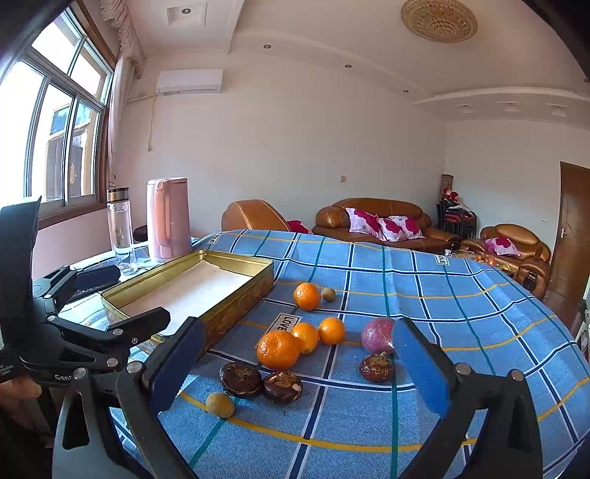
For this image, determine the depth of the spot at (232,143).
Answer:
Maybe 2.35 m.
How far is the spot at (450,161) from the spot at (232,143)?
Answer:
Around 4.06 m.
The spot at (276,215): more than 1 m from the lens or not? (Y/N)
Answer:
Y
Distance of the spot at (450,161) from the lens?
Answer:
Maybe 3.51 m.
Tell me how far into the scene the spot at (331,91) sits, measured from the camera.
Answer:
It's 2.55 m away.
Find the depth of the spot at (472,224).
Answer:
The camera is 3.12 m from the spot at (472,224).
Estimate depth: the spot at (340,155).
Answer:
Looks like 2.88 m.
What's the distance to the spot at (485,177) from the camera position?
Answer:
It's roughly 2.86 m from the lens.
